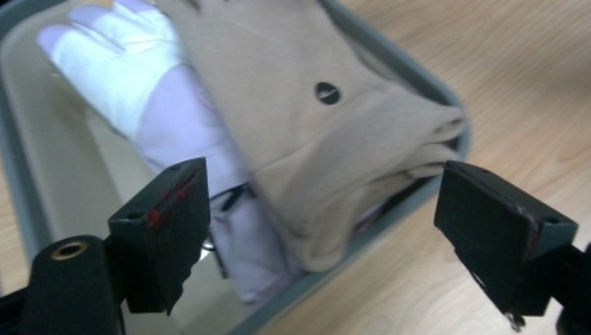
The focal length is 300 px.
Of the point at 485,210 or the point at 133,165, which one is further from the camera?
the point at 133,165

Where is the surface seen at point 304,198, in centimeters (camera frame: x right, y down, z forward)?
(0.3, 1.2, 11.8)

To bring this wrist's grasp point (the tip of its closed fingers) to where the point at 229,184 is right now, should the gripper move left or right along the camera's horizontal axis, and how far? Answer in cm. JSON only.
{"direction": "left", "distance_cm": 4.0}

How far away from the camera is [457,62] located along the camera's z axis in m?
0.27

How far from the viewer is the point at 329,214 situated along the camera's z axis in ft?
0.38

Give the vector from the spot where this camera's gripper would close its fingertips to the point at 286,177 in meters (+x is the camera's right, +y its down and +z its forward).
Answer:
(-0.013, -0.003, 0.014)

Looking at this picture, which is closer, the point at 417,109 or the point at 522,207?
the point at 522,207

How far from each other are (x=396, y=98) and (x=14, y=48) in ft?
0.83

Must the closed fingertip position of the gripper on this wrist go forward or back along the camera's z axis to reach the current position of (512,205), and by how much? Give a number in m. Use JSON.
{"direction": "back", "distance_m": 0.044}

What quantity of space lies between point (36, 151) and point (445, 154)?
0.692 feet

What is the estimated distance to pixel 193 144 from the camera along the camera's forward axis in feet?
0.51

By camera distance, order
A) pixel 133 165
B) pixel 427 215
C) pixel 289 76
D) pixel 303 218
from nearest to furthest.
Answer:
pixel 303 218, pixel 289 76, pixel 427 215, pixel 133 165

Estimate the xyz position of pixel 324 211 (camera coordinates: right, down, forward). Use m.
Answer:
(0.011, 0.017, 0.115)

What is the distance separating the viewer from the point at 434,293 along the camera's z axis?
0.18m

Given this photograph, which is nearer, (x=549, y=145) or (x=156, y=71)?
(x=156, y=71)

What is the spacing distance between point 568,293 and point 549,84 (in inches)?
10.04

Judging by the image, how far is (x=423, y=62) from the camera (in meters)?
0.27

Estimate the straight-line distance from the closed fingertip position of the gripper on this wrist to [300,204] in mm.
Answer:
11

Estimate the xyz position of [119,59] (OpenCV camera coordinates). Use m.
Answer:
(-0.104, -0.064, 0.177)

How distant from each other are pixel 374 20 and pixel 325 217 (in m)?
0.25

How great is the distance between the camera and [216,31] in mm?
163

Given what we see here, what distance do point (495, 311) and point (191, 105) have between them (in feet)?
0.69

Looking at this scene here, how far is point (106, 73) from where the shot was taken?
174mm

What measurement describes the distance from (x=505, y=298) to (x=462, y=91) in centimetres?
22.1

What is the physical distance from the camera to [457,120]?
13.0 centimetres

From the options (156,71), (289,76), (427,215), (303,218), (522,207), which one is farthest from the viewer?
(427,215)

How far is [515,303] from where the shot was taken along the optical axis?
0.228ft
